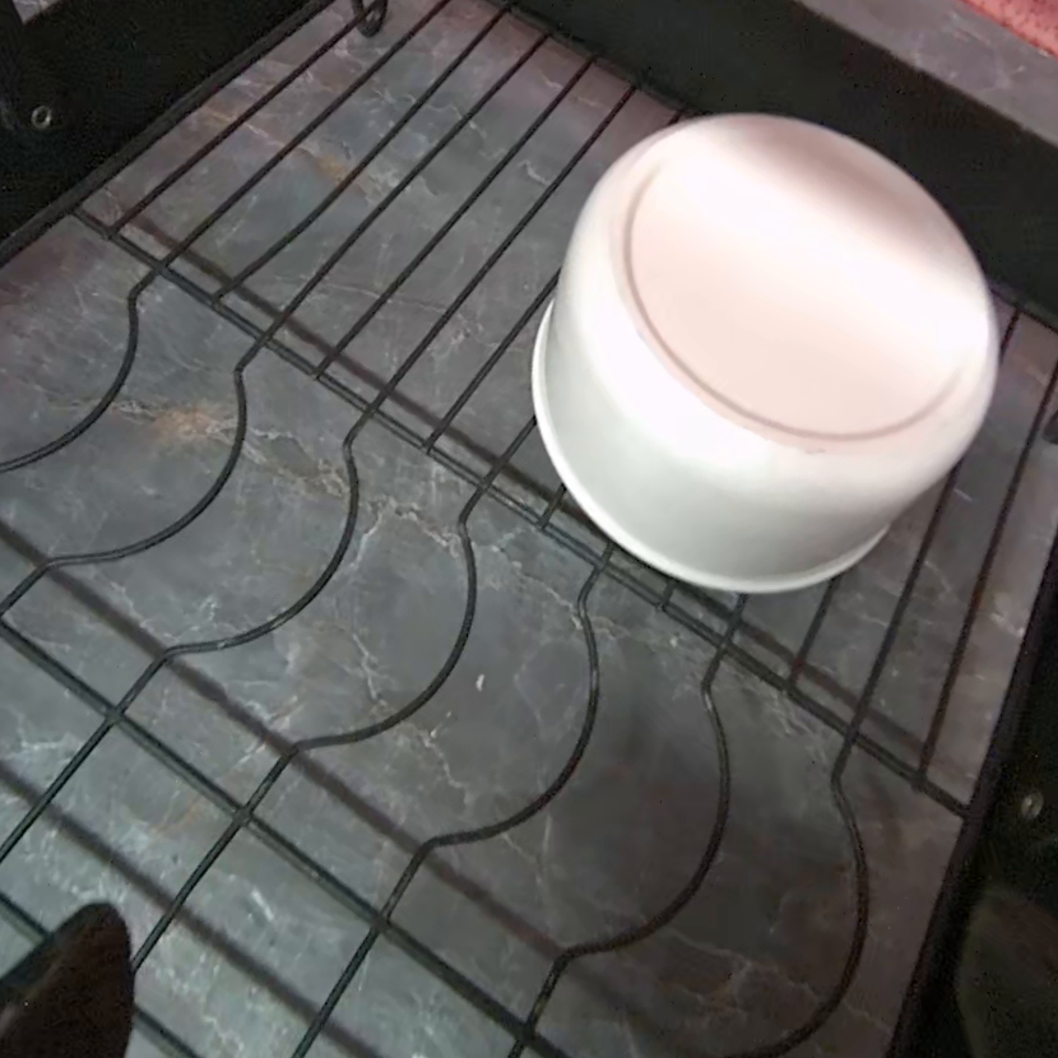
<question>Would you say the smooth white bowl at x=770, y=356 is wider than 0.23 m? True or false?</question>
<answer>False</answer>
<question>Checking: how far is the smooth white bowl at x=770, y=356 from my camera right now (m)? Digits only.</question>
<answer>0.185</answer>
